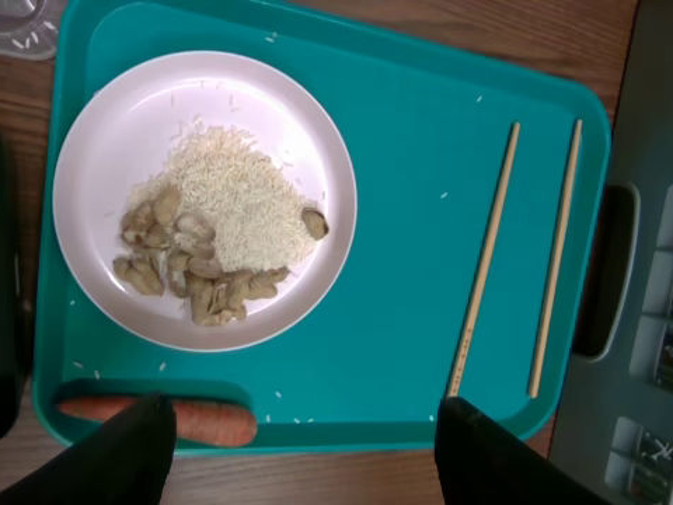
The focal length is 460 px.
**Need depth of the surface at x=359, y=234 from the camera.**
I'd estimate 0.336 m.

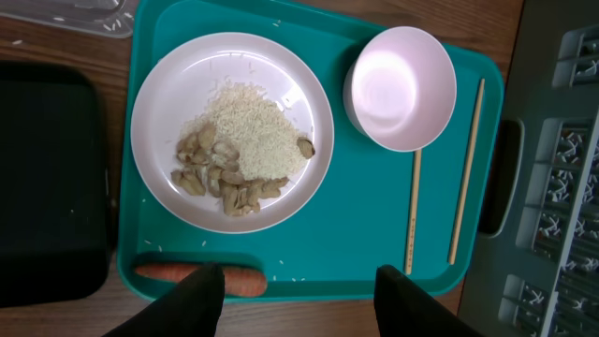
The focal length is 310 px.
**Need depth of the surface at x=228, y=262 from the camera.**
I'd estimate 0.318 m.

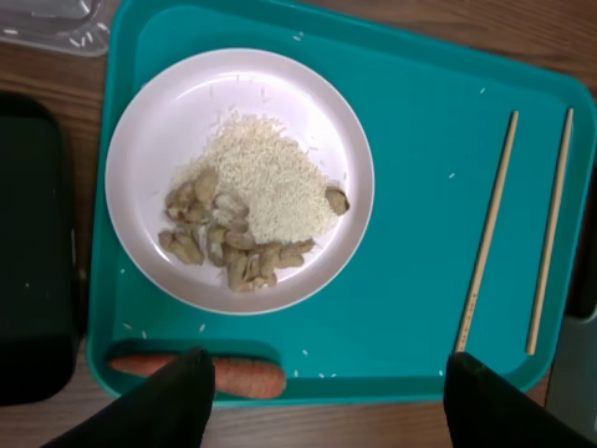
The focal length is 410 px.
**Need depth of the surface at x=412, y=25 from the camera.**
I'd estimate 0.319 m.

